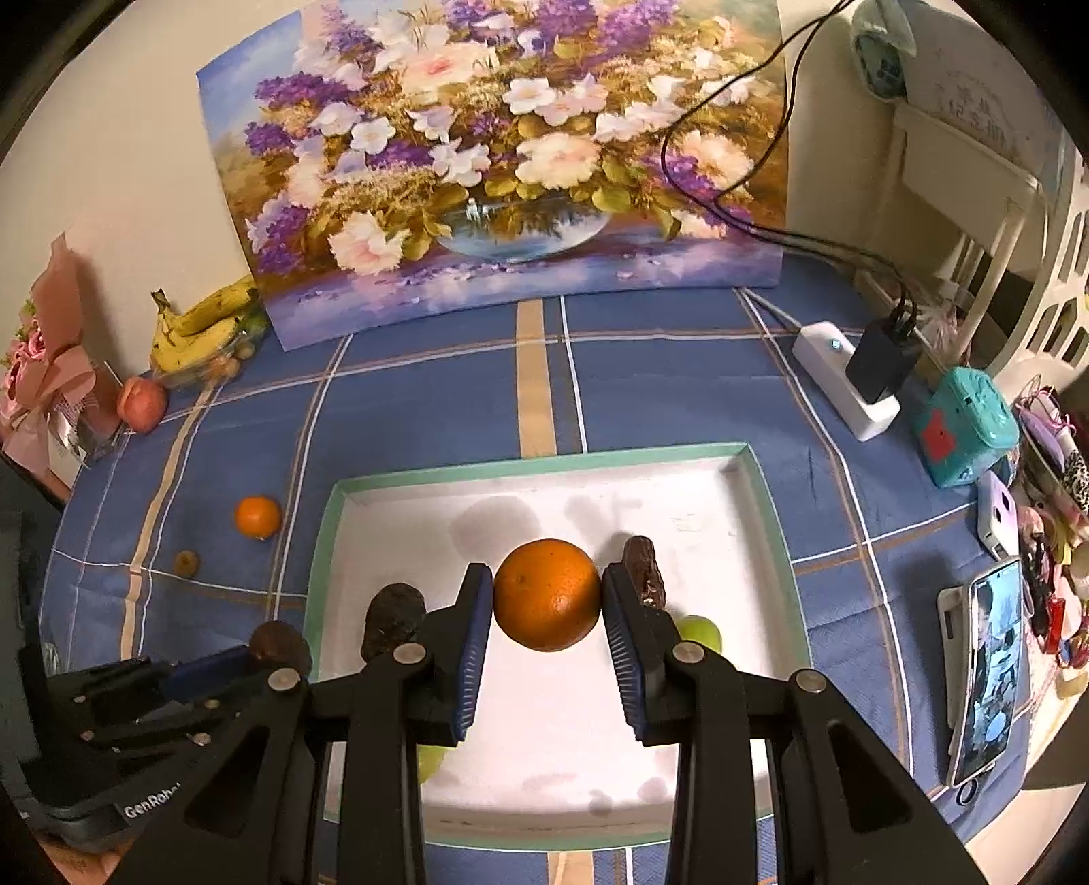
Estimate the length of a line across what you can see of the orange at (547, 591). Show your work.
Actual size ≈ 3.4 cm
Opposite edges: (547, 539), (547, 651)
Size in the image = 651 - 539 = 112 px
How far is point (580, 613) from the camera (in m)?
0.12
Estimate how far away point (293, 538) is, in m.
0.29
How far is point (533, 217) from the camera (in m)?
0.35
